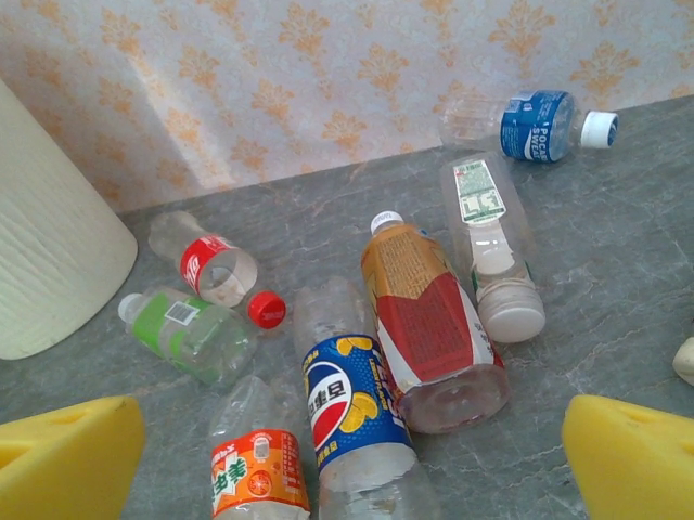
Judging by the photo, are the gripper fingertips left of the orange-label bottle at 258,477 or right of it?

right

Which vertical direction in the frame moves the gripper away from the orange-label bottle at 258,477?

up

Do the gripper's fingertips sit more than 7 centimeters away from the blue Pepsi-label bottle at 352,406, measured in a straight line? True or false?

true

